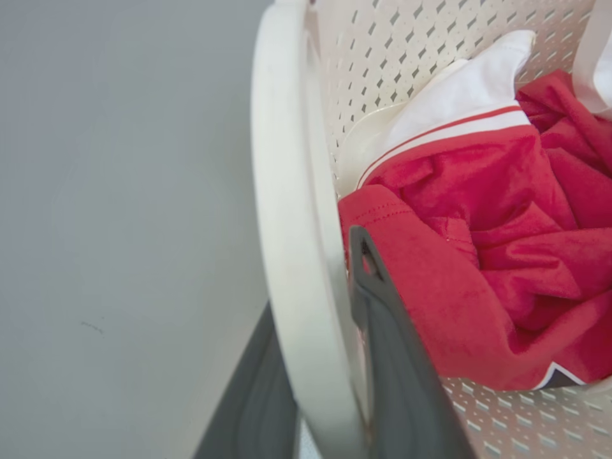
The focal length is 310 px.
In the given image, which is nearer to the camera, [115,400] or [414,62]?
[414,62]

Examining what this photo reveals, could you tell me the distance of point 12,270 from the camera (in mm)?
308

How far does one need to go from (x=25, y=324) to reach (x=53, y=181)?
0.468 feet

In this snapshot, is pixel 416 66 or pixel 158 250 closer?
pixel 416 66

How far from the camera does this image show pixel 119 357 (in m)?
0.300

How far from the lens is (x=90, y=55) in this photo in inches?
13.02

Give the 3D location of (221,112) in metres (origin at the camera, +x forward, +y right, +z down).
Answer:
(0.324, -0.088, -0.123)

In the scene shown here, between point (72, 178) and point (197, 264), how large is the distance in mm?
156

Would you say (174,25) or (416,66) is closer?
(416,66)

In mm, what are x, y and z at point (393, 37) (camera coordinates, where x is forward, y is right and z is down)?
(150, 44, -98)

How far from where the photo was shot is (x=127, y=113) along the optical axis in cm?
32.4

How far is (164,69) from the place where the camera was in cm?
32.9

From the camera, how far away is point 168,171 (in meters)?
0.318

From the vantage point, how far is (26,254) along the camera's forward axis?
310 mm

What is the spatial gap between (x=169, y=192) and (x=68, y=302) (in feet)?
0.468

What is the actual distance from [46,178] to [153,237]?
0.128 meters

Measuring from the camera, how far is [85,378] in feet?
0.979

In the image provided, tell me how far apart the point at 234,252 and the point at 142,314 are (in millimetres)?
104

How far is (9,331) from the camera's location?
0.303 metres

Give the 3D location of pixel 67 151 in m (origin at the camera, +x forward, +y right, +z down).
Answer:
(0.320, -0.245, -0.080)

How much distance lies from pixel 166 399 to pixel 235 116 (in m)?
0.283
